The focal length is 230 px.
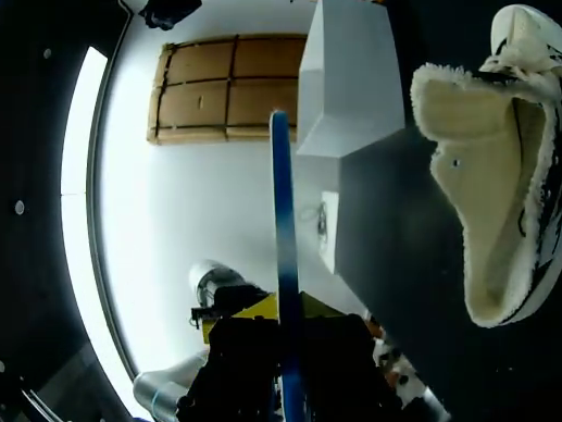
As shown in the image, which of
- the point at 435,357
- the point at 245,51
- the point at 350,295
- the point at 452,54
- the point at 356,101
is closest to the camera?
the point at 452,54

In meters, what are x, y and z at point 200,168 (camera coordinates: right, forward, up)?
(-0.551, 1.489, 0.293)

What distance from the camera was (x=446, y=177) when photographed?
124 mm

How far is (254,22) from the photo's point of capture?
1333 mm

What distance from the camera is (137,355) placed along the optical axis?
5.354 feet

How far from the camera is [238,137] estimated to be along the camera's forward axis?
1420mm

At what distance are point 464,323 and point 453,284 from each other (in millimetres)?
51

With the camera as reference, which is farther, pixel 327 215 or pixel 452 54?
pixel 327 215

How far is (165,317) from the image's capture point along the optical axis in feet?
5.241

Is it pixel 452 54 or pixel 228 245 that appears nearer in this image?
pixel 452 54

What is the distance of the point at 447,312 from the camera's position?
20.3cm

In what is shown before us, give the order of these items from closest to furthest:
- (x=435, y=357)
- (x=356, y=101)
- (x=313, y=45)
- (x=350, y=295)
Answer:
(x=435, y=357) < (x=356, y=101) < (x=313, y=45) < (x=350, y=295)

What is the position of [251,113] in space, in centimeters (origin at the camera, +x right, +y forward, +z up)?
(-19.0, 136.2, 61.6)

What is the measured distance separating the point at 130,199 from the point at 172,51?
1.172 meters

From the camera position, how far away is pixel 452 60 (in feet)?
0.583

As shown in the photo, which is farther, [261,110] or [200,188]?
[200,188]

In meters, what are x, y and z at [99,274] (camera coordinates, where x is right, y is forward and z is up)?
(-1.614, 1.507, -0.553)

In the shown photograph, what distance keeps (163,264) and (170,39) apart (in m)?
1.830

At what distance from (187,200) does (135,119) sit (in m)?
0.805

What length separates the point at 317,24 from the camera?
0.407m

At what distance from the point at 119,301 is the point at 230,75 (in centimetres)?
205.8

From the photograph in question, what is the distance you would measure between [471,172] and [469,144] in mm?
20

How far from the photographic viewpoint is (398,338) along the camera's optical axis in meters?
0.301
